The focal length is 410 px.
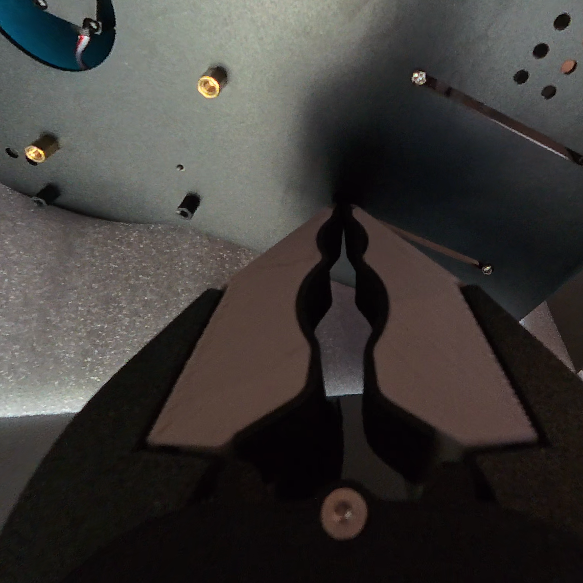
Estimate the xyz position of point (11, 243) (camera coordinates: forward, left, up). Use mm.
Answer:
(170, 102, 20)

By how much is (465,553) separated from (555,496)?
0.058ft

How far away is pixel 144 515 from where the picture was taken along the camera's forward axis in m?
0.062

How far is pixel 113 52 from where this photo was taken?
11.7 centimetres

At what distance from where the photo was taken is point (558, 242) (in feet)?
0.436

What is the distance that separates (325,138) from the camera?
0.123 metres

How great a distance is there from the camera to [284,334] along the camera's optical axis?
85 mm

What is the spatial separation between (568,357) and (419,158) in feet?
0.499

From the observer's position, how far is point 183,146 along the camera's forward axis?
5.41 inches

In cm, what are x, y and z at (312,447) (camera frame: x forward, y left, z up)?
(16.1, -1.0, -5.7)

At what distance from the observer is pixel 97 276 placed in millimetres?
171

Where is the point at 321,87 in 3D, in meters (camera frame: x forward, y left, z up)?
(0.111, -0.009, 0.058)

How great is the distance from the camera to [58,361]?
0.518 feet

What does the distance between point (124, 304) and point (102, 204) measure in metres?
0.039

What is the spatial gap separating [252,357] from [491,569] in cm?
4.9

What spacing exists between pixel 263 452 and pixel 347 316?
11.7cm

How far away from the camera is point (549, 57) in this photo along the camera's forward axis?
91mm
